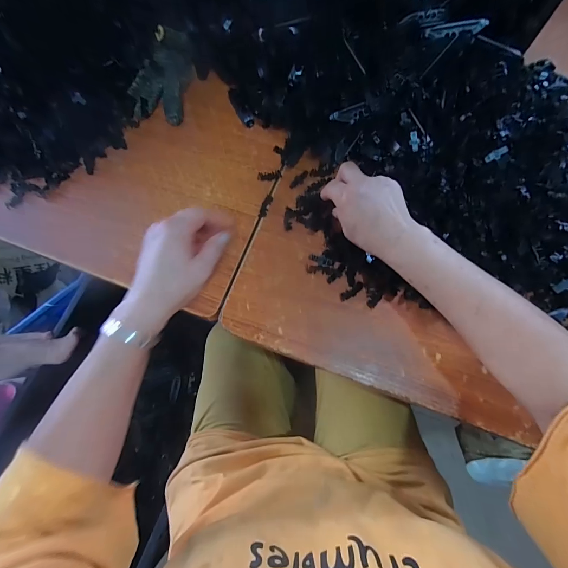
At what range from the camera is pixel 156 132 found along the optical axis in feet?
1.621

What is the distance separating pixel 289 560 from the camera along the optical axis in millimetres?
244

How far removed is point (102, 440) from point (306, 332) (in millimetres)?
244

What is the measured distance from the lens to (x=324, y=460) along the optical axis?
42.4 cm

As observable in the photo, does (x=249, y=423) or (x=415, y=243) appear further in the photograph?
(x=249, y=423)

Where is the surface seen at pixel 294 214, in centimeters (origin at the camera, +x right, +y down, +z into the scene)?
(1.4, -9.8, 43.5)

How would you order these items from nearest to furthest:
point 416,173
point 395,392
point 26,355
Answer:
point 395,392 < point 416,173 < point 26,355

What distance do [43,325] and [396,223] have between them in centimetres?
83.1

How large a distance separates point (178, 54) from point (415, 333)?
23.12 inches

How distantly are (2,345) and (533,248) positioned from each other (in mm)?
905

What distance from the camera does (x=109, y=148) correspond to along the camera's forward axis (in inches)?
19.23

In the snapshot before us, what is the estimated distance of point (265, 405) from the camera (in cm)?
51.3

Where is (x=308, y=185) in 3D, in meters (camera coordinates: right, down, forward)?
(0.036, -0.145, 0.448)

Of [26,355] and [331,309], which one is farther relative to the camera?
[26,355]

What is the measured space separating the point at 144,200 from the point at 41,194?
0.163 m

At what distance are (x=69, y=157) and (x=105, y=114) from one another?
92 mm

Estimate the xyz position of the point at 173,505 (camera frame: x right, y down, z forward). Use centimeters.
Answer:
(-15.8, 31.8, 43.9)

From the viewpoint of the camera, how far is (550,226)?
1.190 feet

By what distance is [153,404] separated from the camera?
819mm

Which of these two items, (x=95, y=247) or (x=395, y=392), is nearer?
(x=395, y=392)

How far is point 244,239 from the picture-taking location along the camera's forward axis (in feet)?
1.412

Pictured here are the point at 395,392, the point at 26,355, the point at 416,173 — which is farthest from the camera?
the point at 26,355

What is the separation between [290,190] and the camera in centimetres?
44.7
